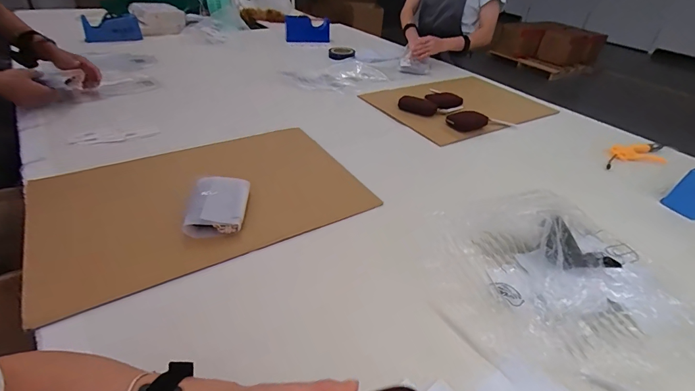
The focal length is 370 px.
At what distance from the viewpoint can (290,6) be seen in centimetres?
242.9

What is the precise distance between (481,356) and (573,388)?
0.111 meters

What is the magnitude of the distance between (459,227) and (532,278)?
0.475ft

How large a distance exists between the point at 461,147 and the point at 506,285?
463 millimetres

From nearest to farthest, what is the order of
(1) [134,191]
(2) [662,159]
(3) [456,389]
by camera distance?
1. (3) [456,389]
2. (1) [134,191]
3. (2) [662,159]

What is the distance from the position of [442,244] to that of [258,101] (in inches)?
33.06

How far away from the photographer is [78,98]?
0.961m

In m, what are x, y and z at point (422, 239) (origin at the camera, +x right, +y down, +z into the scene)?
(0.133, 0.078, 0.651)

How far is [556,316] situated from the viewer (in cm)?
52.0

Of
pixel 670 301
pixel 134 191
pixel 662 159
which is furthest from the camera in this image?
pixel 662 159

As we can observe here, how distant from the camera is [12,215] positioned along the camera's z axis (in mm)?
834

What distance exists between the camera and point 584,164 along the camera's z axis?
0.911 m

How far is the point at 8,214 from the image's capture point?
829 mm

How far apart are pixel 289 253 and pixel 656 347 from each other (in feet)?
1.789

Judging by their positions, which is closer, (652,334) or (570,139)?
(652,334)

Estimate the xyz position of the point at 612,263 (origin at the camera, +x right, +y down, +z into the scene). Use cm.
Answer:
(42.5, 10.9, 59.3)

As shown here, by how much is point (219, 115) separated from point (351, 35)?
823 mm

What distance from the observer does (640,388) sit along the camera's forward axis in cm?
45.5

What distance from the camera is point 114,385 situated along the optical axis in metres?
0.326

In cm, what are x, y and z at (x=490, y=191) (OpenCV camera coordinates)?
(29.1, -0.7, 75.3)

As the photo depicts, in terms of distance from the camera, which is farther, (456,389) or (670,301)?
(670,301)

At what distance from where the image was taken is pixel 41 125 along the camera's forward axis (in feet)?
2.756

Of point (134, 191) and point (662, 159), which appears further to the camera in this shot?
point (662, 159)
